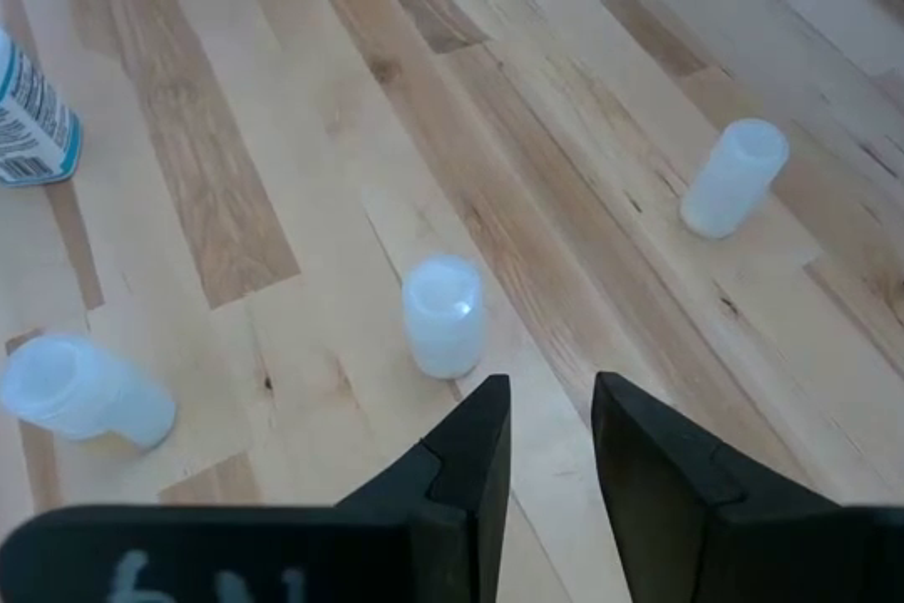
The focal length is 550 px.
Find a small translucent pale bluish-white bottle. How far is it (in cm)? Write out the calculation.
Position in the image: (441, 285)
Edge pixels: (406, 320), (484, 314)
Span in pixels = √((484 − 406)² + (320 − 314)²) = 78 px
Physical span ≈ 3.1 cm
Depth = focal length × physical span / span in pixels = 550 × 3.1 / 78 = 21.9 cm
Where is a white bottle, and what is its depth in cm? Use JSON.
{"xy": [20, 133], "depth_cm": 26.4}
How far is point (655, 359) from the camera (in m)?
0.272
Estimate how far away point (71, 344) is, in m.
0.193
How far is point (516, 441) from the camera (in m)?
0.250
